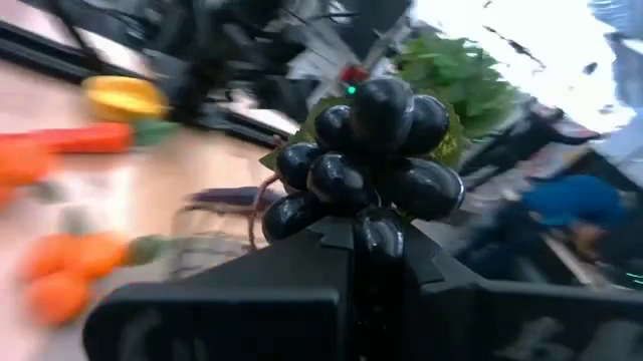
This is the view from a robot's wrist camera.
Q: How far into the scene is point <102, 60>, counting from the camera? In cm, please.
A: About 54.7 cm.
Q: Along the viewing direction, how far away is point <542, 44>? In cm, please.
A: About 258.4 cm.
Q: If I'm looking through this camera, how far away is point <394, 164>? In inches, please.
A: About 4.4 in.
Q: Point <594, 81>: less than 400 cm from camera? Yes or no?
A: Yes.
